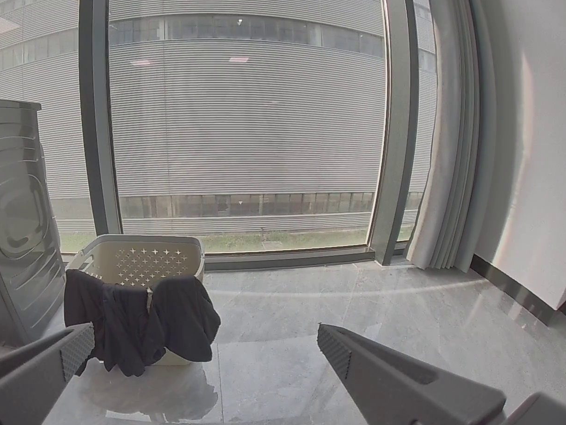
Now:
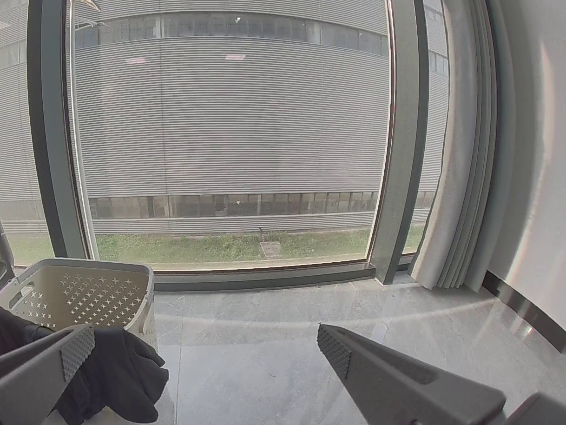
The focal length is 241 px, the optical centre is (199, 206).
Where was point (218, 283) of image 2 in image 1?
[240, 263]
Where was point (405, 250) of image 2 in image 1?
[400, 238]
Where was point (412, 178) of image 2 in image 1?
[404, 172]
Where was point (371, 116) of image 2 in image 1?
[370, 120]
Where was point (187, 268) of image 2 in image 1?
[212, 251]
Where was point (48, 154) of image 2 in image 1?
[97, 147]
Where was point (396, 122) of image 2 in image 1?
[391, 124]
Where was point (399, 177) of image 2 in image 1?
[394, 172]
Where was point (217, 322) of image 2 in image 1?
[242, 294]
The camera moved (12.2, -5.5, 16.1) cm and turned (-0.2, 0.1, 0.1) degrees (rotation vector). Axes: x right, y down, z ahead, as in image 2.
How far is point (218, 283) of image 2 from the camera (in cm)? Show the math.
In image 1: (240, 263)
Lens distortion: small
With the camera's turn undone = (240, 263) rotated by (0.2, -0.1, -0.1) degrees = (240, 262)
Parallax in x = 240 - 218 = 22 px
Pixels from centre = 240 - 199 = 41 px
Depth = (focal length * move right - pixels from centre * move ahead) / parallax = (241 * 12.2 - 41 * 16.1) / 22 = (2940.2 - 660.1) / 22 = 2280.1 / 22 = 103.6 cm
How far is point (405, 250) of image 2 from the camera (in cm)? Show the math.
In image 1: (400, 238)
Lens distortion: too large to triangulate
Estimated depth ≈ 101.5 cm
